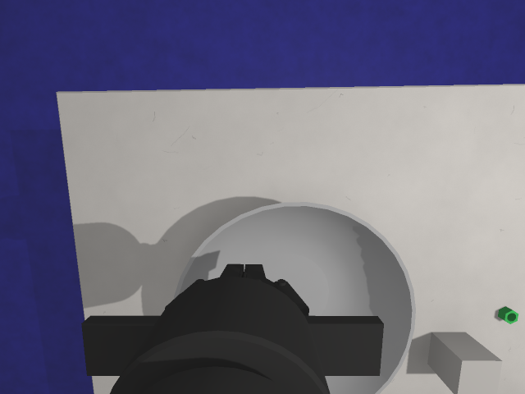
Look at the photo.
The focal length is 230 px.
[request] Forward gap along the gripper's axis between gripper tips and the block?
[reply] 2.9 cm
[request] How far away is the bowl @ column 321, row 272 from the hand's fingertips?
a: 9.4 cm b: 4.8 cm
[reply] a
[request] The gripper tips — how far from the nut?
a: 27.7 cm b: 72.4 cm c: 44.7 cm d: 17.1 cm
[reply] a
